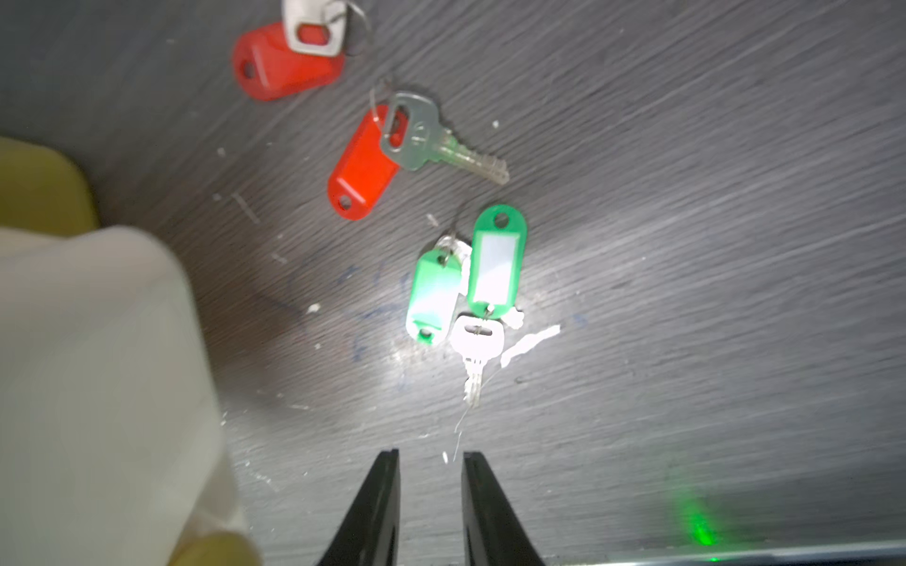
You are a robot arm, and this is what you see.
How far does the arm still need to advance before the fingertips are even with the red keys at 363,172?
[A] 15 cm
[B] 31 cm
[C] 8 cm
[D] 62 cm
[C]

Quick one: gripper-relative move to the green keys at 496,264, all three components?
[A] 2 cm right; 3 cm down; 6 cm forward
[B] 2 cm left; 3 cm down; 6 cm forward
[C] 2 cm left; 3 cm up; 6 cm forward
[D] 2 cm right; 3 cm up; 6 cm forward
[D]

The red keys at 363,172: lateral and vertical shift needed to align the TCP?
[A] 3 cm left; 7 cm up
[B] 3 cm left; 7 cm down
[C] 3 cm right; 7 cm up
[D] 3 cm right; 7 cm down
[A]

